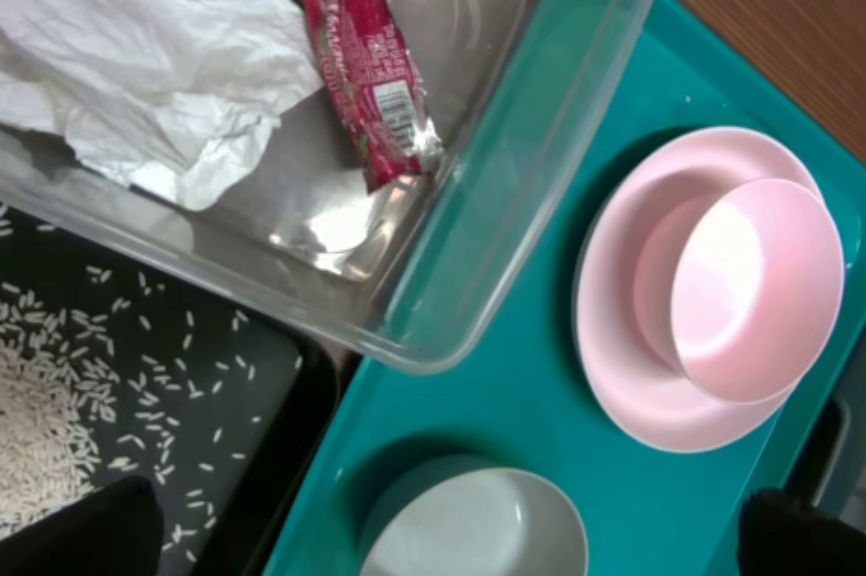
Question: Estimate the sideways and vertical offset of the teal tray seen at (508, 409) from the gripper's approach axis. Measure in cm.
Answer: Move 2.9 cm to the right and 12.8 cm down.

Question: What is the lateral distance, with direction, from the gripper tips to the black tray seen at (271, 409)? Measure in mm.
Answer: Close to 84 mm to the left.

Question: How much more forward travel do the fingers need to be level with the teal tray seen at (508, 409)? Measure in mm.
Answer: About 198 mm along the axis.

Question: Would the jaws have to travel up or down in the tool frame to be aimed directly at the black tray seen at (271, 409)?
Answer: It's down in the gripper's frame.

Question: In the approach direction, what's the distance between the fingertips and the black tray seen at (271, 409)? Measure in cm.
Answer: The black tray seen at (271, 409): 15.8 cm.

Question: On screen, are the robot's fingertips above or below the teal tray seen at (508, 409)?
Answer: The robot's fingertips appear below the teal tray seen at (508, 409) in the photo.

